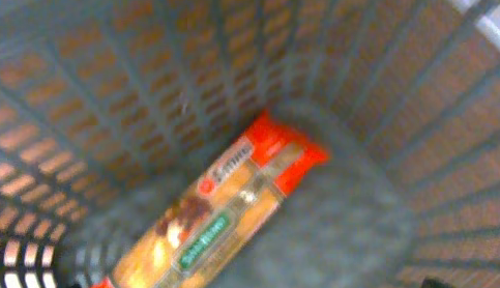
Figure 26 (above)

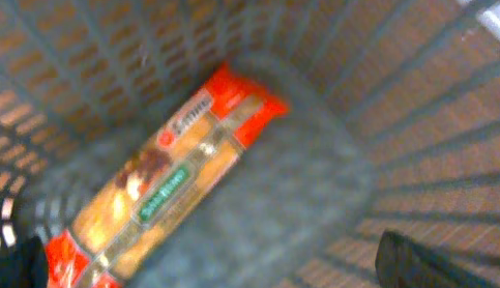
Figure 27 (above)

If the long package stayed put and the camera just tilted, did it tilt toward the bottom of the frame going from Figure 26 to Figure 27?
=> Yes.
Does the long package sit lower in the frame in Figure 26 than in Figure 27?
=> Yes.
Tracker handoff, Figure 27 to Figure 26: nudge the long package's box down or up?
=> Down.
